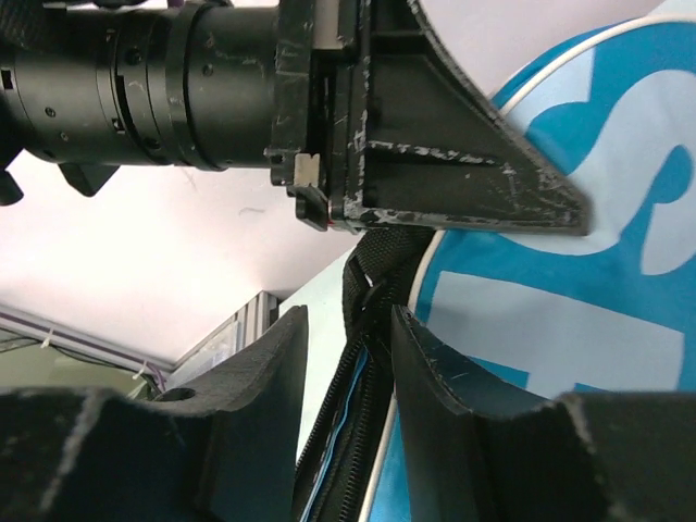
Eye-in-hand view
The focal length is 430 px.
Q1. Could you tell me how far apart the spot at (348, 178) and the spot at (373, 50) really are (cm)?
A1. 4.4

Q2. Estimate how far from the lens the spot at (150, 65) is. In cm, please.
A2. 14.1

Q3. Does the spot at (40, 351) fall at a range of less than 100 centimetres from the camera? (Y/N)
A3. Y

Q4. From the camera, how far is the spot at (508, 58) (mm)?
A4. 470

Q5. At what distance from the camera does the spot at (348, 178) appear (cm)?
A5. 13.2

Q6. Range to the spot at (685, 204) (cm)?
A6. 14.8

